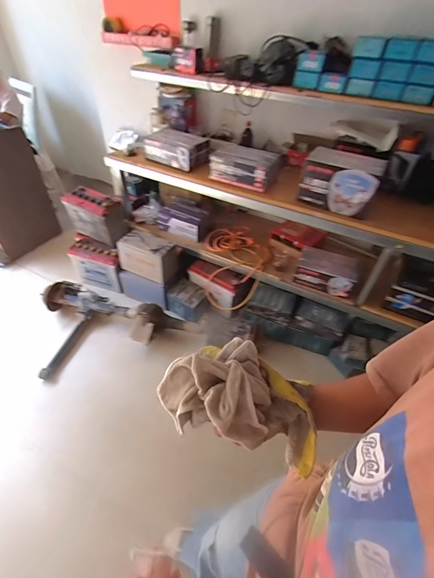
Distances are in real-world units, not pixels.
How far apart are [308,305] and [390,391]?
4.445 feet

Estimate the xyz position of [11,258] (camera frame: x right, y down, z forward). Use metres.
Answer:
(-1.518, -0.227, 2.145)

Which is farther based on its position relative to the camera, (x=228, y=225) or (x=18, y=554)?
(x=228, y=225)

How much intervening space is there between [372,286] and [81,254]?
5.776 feet

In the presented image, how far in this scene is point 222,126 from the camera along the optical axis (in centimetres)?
193.6

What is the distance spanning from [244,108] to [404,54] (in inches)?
29.07

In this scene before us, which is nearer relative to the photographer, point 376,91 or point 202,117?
point 376,91

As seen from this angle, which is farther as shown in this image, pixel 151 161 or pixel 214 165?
pixel 151 161

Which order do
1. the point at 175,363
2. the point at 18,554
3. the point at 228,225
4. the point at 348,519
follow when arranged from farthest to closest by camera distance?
the point at 228,225 → the point at 18,554 → the point at 175,363 → the point at 348,519

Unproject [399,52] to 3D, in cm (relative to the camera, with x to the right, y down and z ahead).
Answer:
(64.4, -83.2, 102.4)

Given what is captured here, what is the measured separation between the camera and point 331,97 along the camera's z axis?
129.6 cm

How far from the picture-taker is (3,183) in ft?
6.362

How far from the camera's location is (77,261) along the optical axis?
1.962 metres

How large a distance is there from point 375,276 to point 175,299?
46.51 inches

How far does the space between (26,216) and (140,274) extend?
1016mm

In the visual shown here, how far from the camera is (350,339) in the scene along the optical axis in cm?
156.5

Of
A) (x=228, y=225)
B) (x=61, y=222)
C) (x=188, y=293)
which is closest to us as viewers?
(x=188, y=293)

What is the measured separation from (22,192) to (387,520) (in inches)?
99.27

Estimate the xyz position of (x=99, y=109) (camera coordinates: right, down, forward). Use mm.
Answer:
(-915, -1398, 2269)

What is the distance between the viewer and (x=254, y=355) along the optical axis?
0.404 metres

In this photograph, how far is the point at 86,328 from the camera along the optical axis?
1.816 m

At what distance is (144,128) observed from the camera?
2.235m

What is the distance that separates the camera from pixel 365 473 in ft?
0.792
